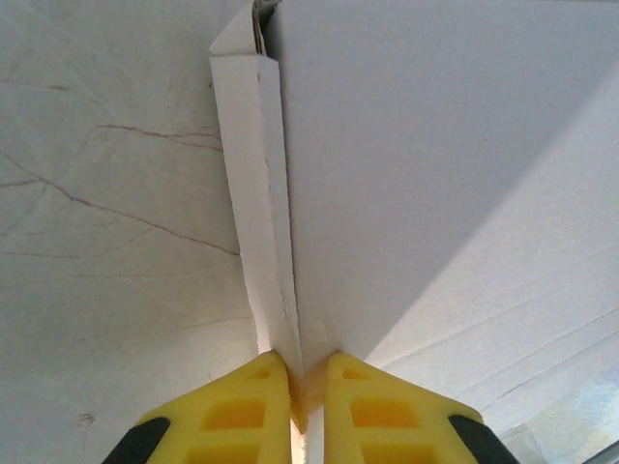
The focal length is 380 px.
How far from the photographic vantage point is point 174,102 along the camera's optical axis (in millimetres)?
78

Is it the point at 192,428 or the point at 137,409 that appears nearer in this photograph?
the point at 192,428

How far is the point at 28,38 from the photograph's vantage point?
6.3cm

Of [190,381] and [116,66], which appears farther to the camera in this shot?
[190,381]

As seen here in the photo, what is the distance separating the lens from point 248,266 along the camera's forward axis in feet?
0.30

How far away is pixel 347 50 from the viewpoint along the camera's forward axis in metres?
0.08

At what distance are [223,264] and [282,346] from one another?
2.5 centimetres

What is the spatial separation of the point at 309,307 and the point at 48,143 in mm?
64

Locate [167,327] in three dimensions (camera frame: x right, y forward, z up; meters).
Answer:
(-0.034, 0.096, -0.024)

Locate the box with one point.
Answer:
[435, 174]

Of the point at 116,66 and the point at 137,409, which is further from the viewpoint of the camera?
the point at 137,409

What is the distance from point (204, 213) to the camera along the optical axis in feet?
0.29

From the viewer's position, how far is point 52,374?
0.280ft

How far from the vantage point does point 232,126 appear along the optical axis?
7.5cm

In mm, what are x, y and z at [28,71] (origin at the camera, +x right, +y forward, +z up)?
(-47, 65, 28)

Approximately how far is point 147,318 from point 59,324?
0.060 ft

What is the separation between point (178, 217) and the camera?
3.42 inches
